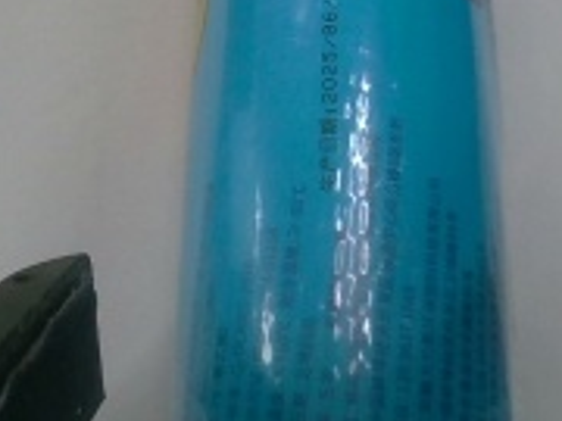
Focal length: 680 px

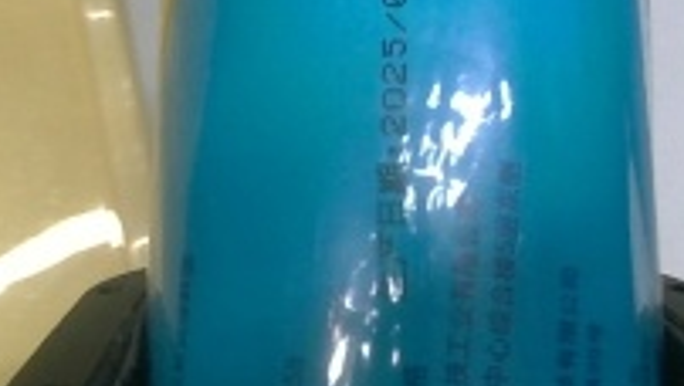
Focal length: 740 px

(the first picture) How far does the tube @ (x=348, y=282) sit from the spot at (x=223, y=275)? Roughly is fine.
18 millimeters

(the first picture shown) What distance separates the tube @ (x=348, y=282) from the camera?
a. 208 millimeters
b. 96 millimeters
b

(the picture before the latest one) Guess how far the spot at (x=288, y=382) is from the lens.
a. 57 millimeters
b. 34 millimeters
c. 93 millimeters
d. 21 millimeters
c

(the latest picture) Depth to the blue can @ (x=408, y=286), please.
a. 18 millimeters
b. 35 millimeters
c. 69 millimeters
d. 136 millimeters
c

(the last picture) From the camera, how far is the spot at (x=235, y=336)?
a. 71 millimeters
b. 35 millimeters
a

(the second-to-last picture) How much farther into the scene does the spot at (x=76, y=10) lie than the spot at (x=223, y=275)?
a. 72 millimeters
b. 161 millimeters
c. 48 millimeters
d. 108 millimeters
a

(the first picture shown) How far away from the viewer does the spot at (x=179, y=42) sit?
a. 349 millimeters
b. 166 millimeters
b

